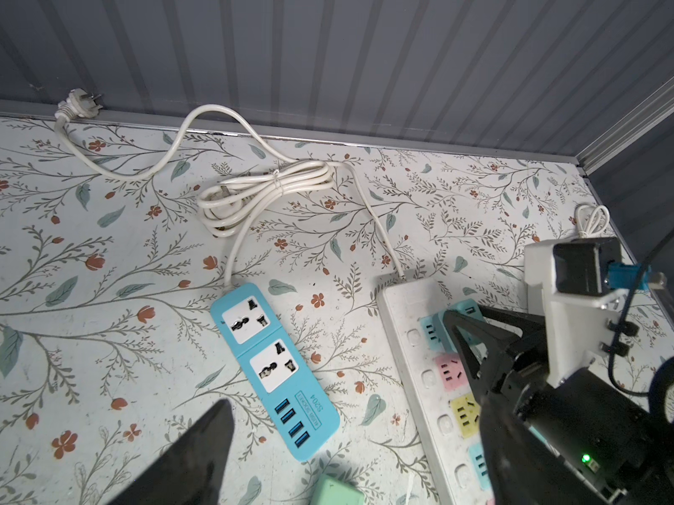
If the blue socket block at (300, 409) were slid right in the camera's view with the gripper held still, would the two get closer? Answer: Yes
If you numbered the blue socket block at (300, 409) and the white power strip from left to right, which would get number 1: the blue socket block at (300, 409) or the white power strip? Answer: The blue socket block
